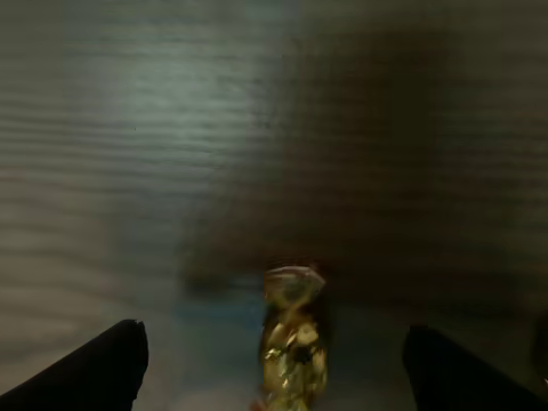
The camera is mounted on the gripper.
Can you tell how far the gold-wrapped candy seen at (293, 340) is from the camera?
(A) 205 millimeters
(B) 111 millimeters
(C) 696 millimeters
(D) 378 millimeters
B
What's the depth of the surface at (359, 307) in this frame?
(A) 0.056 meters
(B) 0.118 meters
B
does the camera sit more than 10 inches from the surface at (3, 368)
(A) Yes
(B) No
B
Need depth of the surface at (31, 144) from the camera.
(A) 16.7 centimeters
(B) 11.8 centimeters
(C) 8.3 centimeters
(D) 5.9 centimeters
B
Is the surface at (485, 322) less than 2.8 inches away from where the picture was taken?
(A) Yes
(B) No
B
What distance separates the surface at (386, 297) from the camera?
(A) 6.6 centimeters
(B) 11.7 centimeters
B
